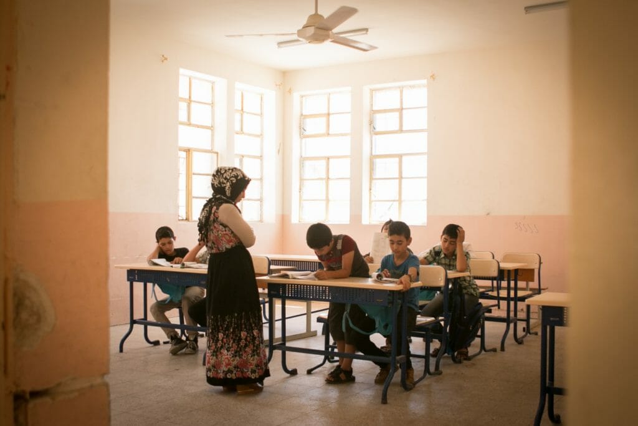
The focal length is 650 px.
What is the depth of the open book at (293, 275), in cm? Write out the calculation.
Edges: (269, 275), (315, 276)
Actual size ~ 33.8 cm
Apparent size = sqrt((315 - 269)**2 + (276 - 275)**2) = 46 px
Distance = focal length * actual size / apparent size = 650 * 33.8 / 46 = 477.6 cm
